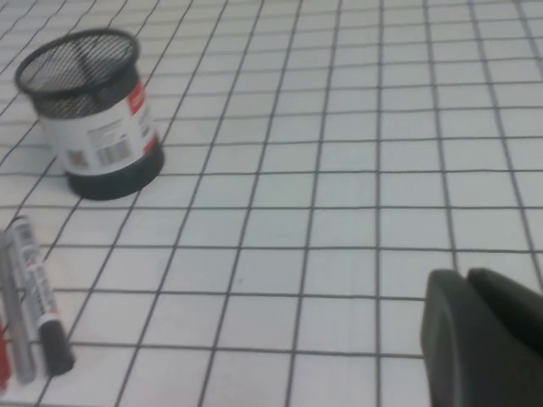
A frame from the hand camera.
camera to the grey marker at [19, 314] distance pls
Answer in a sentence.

The depth at the grey marker at [19, 314] is 34.0 cm.

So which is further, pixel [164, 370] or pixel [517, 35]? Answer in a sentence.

As for pixel [164, 370] and pixel [517, 35], the farther away is pixel [517, 35].

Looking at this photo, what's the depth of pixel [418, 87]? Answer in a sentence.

The z-distance from the camera to pixel [418, 87] is 46.9 cm.

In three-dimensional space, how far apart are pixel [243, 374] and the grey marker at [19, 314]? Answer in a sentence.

The 3D distance between pixel [243, 374] and the grey marker at [19, 314] comes to 16.0 cm.

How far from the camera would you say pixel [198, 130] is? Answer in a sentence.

The depth of pixel [198, 130] is 47.1 cm.

